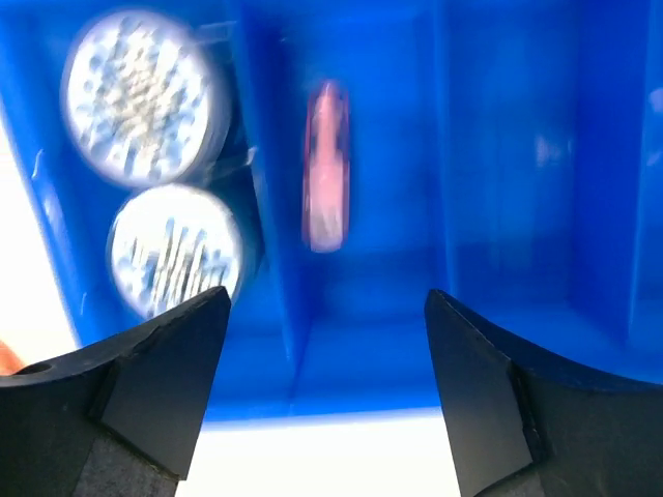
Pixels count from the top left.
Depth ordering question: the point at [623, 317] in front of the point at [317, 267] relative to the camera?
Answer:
Yes.
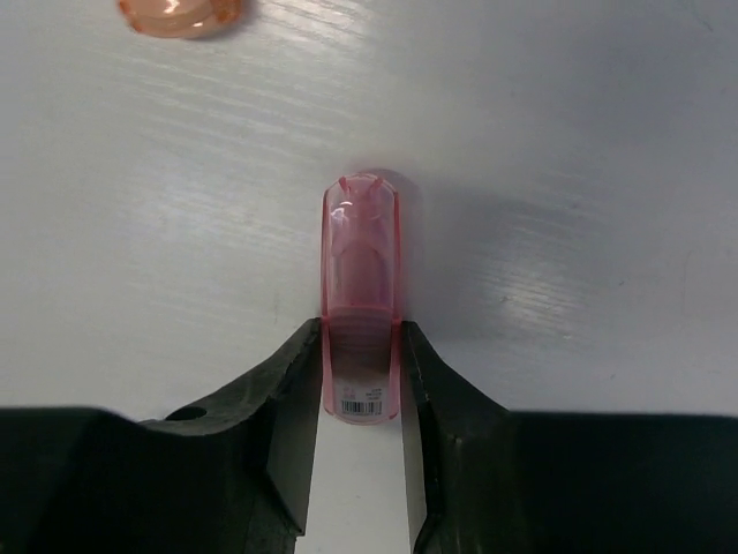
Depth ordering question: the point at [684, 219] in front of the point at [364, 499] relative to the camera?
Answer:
Yes.
